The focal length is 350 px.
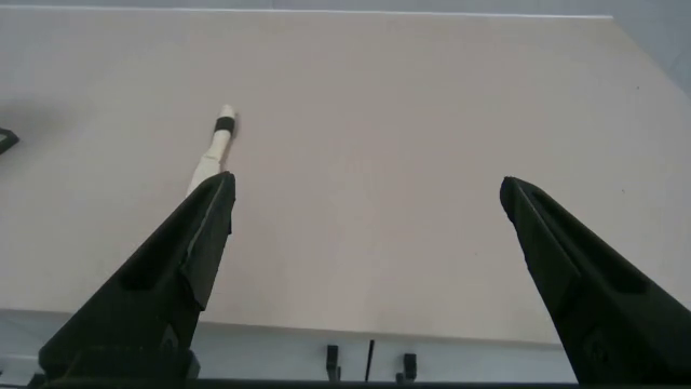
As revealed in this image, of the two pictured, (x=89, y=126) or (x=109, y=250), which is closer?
(x=109, y=250)

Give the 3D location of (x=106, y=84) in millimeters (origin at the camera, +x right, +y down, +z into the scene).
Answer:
(-331, -153, 489)

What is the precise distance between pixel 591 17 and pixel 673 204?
45.0 centimetres

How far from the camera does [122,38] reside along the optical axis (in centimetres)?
58.0

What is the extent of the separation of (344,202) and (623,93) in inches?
17.01

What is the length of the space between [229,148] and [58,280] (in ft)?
0.656

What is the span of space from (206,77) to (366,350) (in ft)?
1.374

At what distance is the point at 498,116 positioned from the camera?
0.453 metres

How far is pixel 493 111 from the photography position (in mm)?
458

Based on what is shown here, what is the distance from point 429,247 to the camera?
326mm

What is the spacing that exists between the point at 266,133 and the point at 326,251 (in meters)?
0.180

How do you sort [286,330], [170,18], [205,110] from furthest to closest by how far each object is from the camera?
[170,18] → [205,110] → [286,330]

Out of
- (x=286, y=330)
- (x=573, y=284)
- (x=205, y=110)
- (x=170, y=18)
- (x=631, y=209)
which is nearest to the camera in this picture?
(x=573, y=284)

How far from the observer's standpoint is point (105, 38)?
58.0cm

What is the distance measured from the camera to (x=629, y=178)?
0.378 m

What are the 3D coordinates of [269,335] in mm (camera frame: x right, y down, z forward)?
(-60, 114, 286)

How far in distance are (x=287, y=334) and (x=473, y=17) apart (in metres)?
0.631

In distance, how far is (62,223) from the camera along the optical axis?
1.111 ft

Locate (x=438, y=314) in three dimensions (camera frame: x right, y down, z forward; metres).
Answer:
(0.077, 0.097, 0.286)

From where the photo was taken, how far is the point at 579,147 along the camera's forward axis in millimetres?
413

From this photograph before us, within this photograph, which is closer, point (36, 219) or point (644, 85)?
point (36, 219)

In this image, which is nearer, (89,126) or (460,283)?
(460,283)

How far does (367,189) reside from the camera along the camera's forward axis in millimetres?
370
